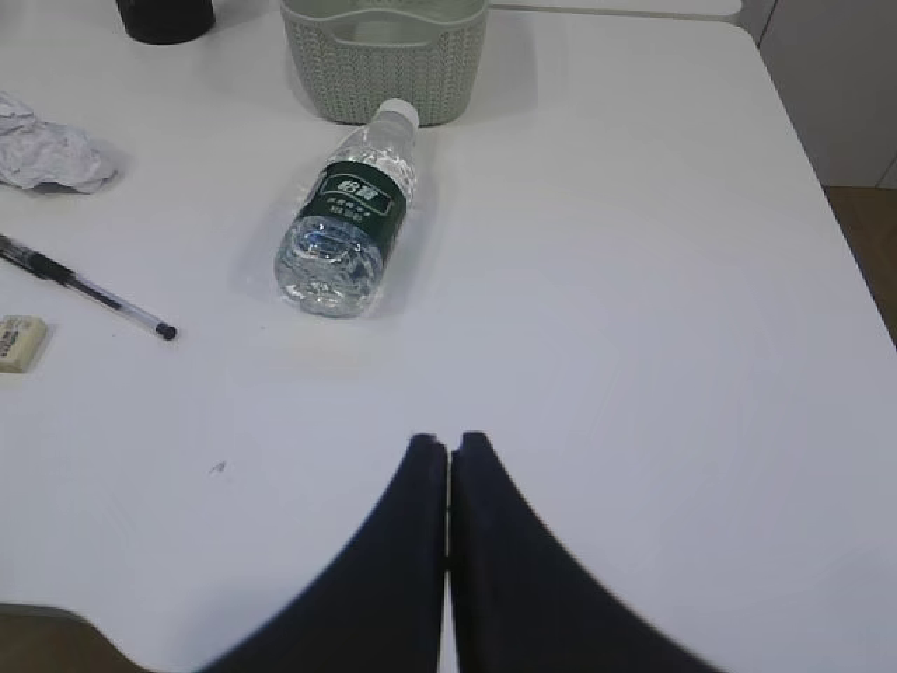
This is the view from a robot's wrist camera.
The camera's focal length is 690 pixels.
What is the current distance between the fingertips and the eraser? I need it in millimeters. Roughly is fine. Roughly 360 mm.
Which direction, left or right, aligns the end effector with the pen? Left, as far as I can tell.
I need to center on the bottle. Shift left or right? I'd say left.
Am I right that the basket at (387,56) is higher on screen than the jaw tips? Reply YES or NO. YES.
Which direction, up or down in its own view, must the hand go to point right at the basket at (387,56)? Up, as the camera sees it.
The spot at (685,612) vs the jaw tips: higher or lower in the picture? In the picture, the spot at (685,612) appears lower than the jaw tips.
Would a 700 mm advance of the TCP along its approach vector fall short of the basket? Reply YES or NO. NO
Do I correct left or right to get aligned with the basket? Left for the basket.
